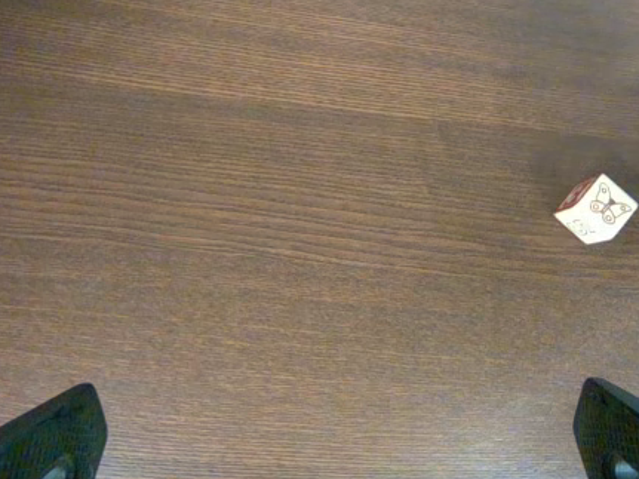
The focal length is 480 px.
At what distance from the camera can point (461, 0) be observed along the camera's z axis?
33.4cm

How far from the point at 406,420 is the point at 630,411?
241mm

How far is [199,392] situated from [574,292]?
0.825 feet

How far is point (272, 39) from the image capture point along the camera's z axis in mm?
331

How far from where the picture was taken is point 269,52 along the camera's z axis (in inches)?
12.97

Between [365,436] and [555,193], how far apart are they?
0.204m

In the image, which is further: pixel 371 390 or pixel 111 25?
pixel 111 25

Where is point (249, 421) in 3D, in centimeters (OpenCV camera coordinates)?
(-4.3, 11.3, 30.2)

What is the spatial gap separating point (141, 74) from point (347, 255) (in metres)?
0.183

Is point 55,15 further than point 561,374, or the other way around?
point 55,15

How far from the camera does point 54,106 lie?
0.324m

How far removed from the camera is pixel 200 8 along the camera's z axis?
333mm

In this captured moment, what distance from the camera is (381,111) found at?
1.066 ft

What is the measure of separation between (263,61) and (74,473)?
0.955ft

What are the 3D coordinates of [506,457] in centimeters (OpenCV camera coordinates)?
(11.9, 13.9, 29.9)

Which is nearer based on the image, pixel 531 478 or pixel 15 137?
pixel 531 478

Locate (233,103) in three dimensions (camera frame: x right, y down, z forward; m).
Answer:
(-0.057, -0.091, 0.325)

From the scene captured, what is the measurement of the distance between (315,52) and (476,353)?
0.228 meters

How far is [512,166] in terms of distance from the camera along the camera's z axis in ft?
1.052

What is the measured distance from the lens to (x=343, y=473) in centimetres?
29.8

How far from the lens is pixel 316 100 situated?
0.326 meters
